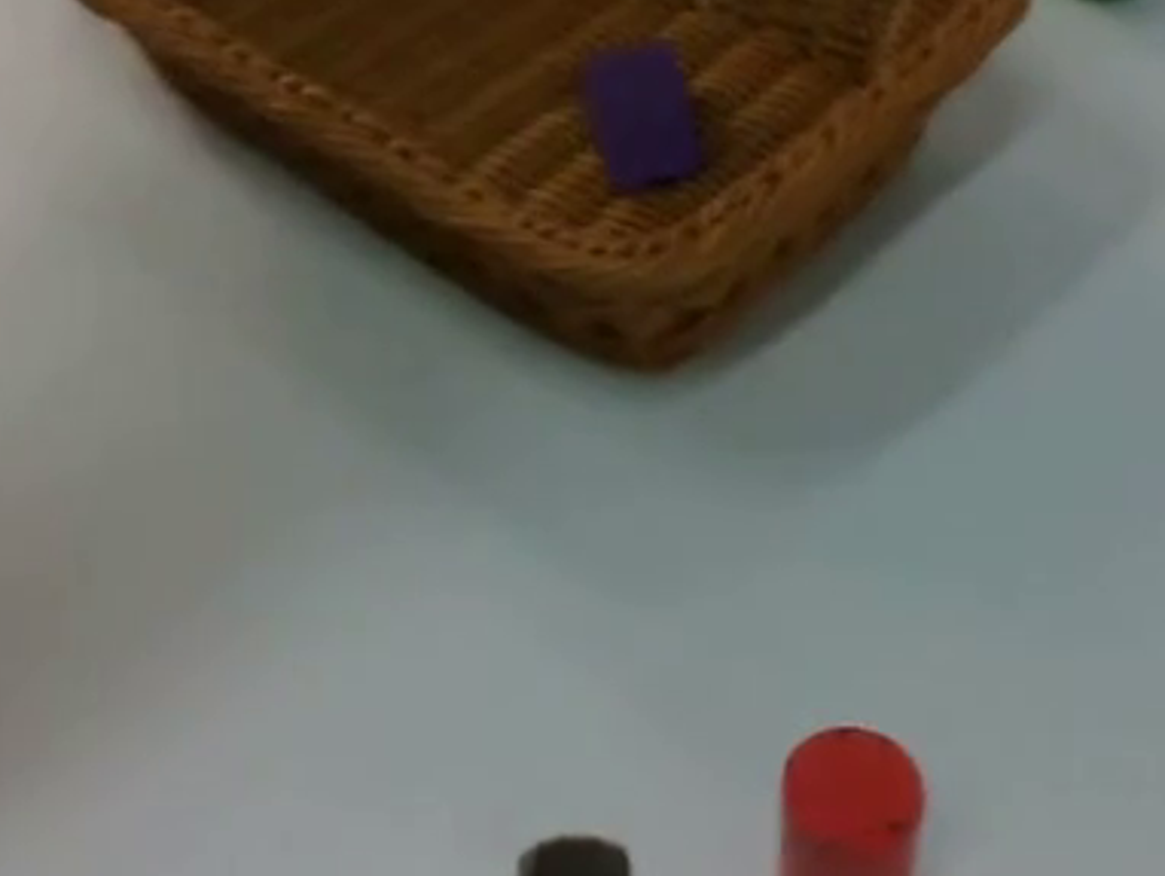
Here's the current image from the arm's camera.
> Report the longest visible dimension of the block.
a) 2.6 inches b) 1.9 inches c) 1.3 inches d) 0.9 inches
b)
> What's the 3D distance the block near x=645, y=111 to the basket near x=376, y=175?
a) 2.4 inches b) 4.0 inches
b)
> How far should the jaws open to grab the block?
a) 0.2 inches b) 0.7 inches c) 0.4 inches d) 1.3 inches
d)
